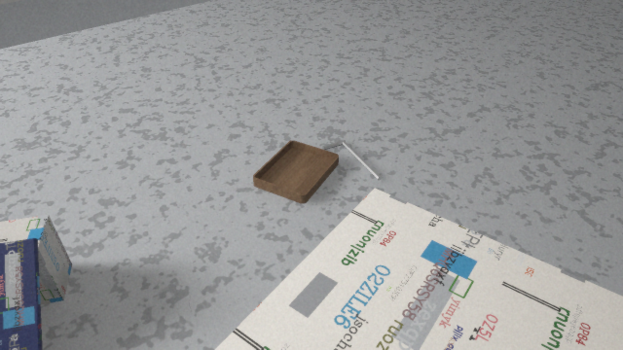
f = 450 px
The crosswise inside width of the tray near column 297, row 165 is 0.05 metres.
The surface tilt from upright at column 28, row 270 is 52°.
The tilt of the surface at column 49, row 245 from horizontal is 90°.
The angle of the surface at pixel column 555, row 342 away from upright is 90°.
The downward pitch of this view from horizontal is 38°.
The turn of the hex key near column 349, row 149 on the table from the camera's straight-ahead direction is 27°.
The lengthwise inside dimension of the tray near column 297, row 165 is 0.07 metres.
